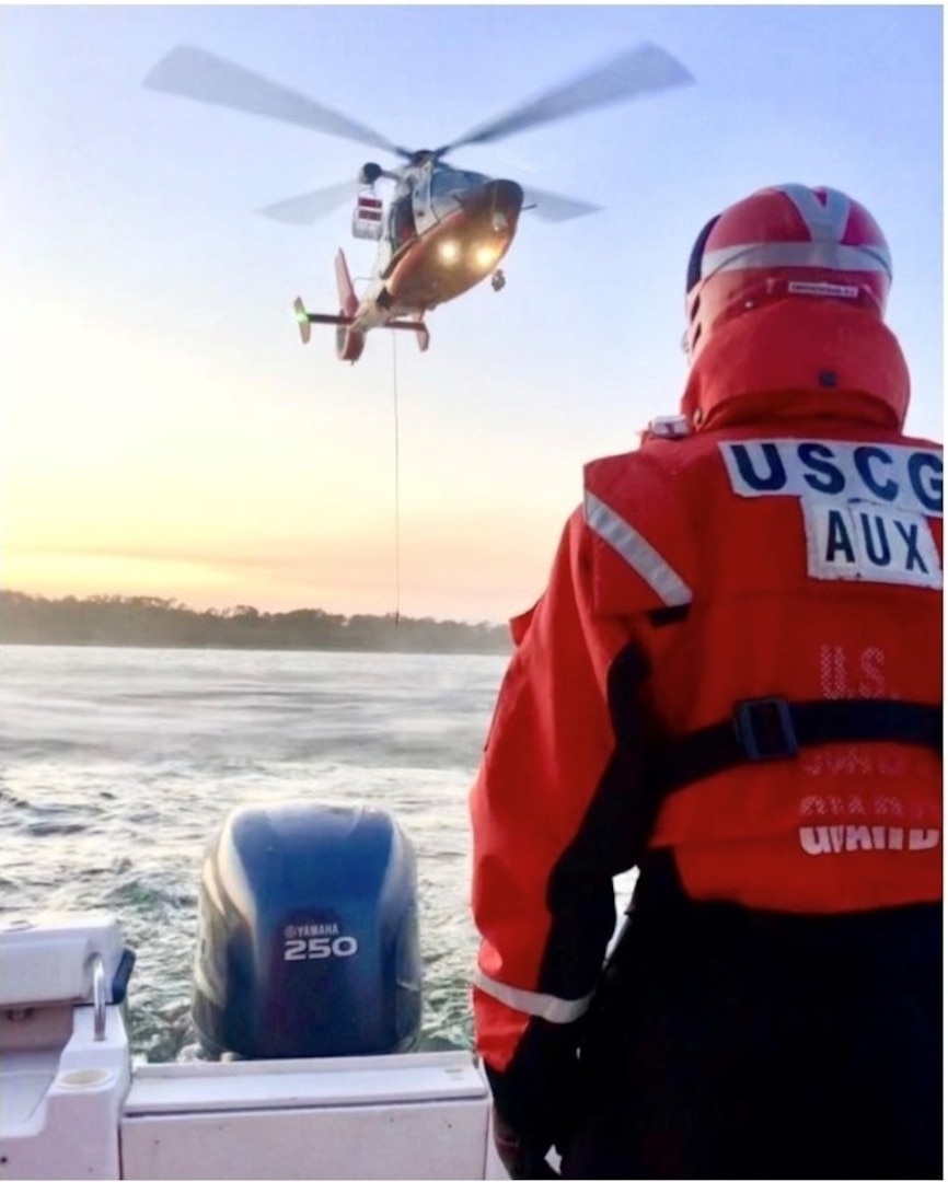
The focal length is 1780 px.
Looking at this photo, would you say the surface at 769,501 is nearer to the camera than the outboard motor? Write 1 for yes and 0 for no. Answer: 1
Say the depth of the surface at 642,637. (in m) A rough figure will do. Answer: 2.7
The surface at 617,542 is less than 1 meter from camera, true? Write 1 for yes and 0 for no. Answer: 0
What depth does the camera see the surface at 701,595 at? (in m) A rough figure will do. Answer: 2.7
